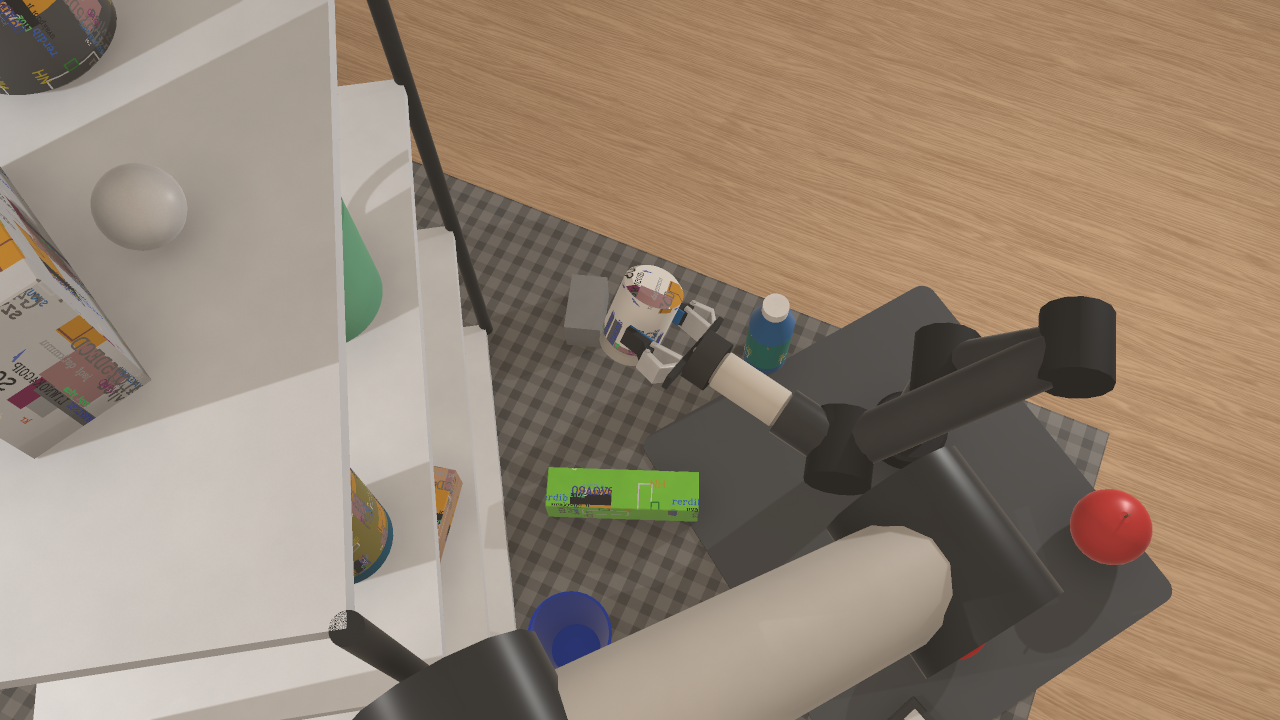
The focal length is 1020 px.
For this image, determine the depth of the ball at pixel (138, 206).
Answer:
~481 millimetres
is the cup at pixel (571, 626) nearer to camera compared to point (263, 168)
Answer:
No
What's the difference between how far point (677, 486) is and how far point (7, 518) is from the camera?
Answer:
~679 millimetres
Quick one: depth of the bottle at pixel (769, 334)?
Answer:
~1150 millimetres
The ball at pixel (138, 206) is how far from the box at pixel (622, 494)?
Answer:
~722 millimetres
